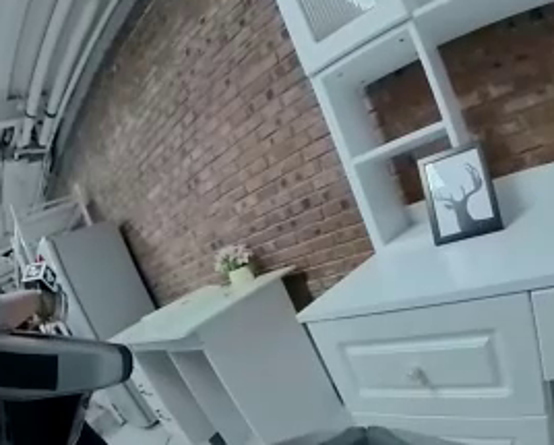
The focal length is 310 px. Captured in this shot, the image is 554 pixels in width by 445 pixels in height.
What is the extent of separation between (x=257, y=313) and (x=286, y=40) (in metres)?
1.075

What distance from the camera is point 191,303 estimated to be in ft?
5.178

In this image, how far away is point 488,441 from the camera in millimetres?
353

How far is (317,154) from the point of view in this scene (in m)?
1.234

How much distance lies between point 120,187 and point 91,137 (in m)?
0.573

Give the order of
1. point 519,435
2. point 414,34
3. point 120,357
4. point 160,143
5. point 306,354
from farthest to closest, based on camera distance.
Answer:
1. point 160,143
2. point 306,354
3. point 414,34
4. point 519,435
5. point 120,357

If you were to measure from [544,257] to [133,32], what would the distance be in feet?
7.623

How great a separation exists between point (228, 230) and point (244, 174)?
0.333m

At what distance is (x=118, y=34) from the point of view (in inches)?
77.35

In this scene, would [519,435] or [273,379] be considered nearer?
[519,435]

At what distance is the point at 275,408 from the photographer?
110.7 centimetres

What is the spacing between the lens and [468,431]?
37.6 centimetres

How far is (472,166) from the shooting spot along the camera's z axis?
579mm

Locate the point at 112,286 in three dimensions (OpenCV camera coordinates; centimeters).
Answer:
(-121.7, 42.5, 226.1)

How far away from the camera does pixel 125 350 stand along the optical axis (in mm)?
182

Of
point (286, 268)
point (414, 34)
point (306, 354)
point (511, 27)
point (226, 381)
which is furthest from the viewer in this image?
point (286, 268)

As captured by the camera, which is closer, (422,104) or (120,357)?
(120,357)

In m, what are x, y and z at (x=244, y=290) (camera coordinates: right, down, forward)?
(-0.135, 0.272, 1.276)

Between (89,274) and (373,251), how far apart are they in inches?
78.51

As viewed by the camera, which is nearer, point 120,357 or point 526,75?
point 120,357

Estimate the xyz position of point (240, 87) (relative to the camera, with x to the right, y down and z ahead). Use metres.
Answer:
(-0.175, -0.592, 1.407)

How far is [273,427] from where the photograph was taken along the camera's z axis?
1067 mm

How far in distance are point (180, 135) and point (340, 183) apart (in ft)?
3.253
